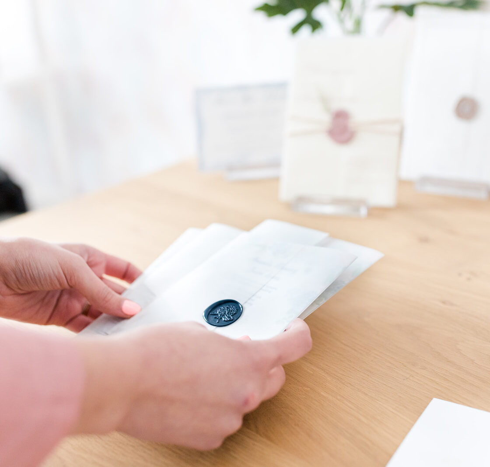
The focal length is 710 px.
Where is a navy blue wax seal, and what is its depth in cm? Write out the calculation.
Location: (223, 312)
Opposite edges: (203, 317), (243, 307)
Span in pixels = √((243 - 203)² + (317 - 307)²) = 41 px
Physical span ≈ 2.9 cm
Distance from the camera = focal length · physical span / span in pixels = 710 · 2.9 / 41 = 50.2 cm
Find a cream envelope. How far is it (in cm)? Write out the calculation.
Location: (345, 121)
Opposite edges: (333, 197), (356, 39)
Span in pixels = √((356 - 333)² + (197 - 39)²) = 160 px
Physical span ≈ 15.8 cm
Distance from the camera = focal length · physical span / span in pixels = 710 · 15.8 / 160 = 70.1 cm
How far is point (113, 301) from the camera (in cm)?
51.5
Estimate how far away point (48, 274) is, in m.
0.524
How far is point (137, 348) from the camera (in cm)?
39.8
